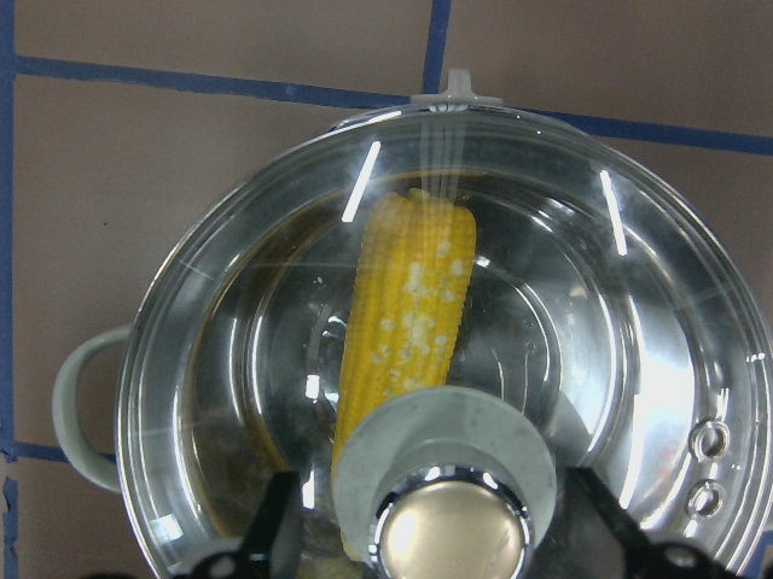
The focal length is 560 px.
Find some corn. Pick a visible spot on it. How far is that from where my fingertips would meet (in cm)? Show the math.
Where the fingertips would meet: pixel (430, 491), depth ≈ 16.0 cm
Corn: pixel (414, 268), depth ≈ 24.0 cm
Forward = object depth − fingertip depth = 24.0 − 16.0 = 8.0 cm
Right of the fingertips ≈ -0.1 cm
Down from the fingertips ≈ -6.7 cm
Distance = √(forward² + right² + down²) = √(8.0² + (-0.1)² + (-6.7)²) = 10.4 cm
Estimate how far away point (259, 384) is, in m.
0.263
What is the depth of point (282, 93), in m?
0.320
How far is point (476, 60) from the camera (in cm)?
31.3
